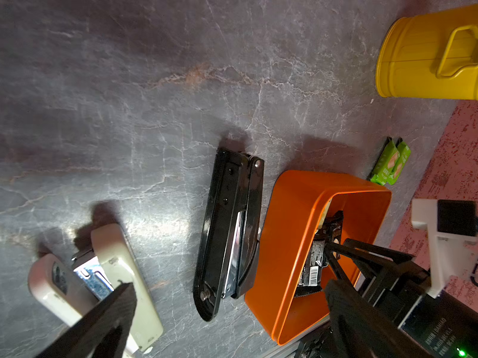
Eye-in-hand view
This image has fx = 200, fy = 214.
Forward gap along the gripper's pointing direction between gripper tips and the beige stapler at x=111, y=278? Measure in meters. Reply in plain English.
Along the tool axis, the beige stapler at x=111, y=278 sits beyond the tool tip by 0.023 meters.

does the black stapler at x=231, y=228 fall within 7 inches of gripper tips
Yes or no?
Yes.

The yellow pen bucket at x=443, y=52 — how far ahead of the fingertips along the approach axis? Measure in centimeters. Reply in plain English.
Looking down the gripper's axis, the fingertips are behind the yellow pen bucket at x=443, y=52 by 18.1 centimeters.

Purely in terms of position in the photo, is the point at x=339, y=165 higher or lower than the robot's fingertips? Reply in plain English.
In the photo, the point at x=339, y=165 appears higher than the robot's fingertips.

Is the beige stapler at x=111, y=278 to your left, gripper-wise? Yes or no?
Yes.

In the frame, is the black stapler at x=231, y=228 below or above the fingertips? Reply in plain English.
In the frame, the black stapler at x=231, y=228 is above the fingertips.

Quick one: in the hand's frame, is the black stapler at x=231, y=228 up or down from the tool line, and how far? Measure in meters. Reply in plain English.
For the arm to point straight at the black stapler at x=231, y=228, its up/down shift in the gripper's frame is 0.028 meters down.

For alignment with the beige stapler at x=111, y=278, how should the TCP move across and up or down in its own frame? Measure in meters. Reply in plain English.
The alignment correction needed for the beige stapler at x=111, y=278 in the gripper frame is 0.075 meters to the left and 0.021 meters down.

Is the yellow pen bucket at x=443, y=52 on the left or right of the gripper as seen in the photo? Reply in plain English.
With the gripper as reference, the yellow pen bucket at x=443, y=52 sits to the right.

